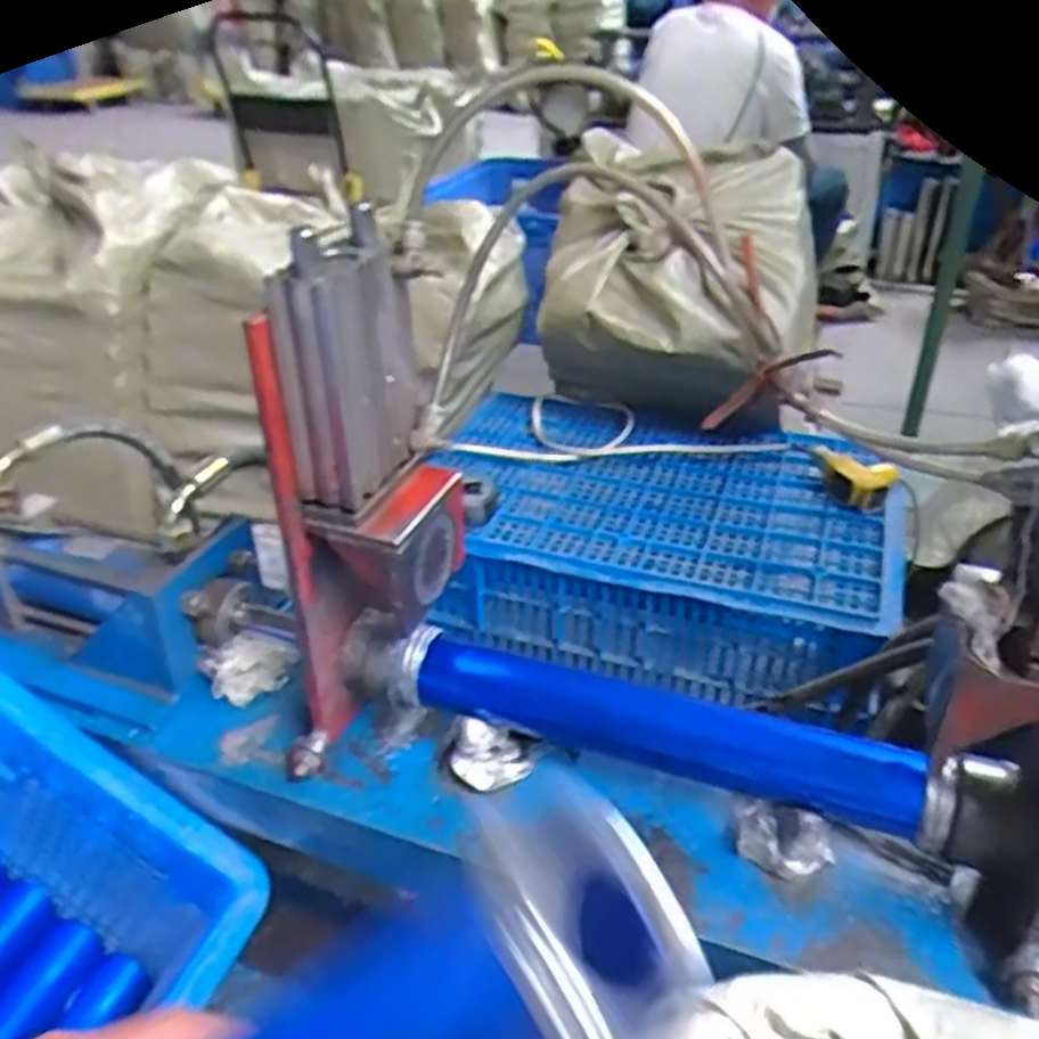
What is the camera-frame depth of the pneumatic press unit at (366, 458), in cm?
56.1
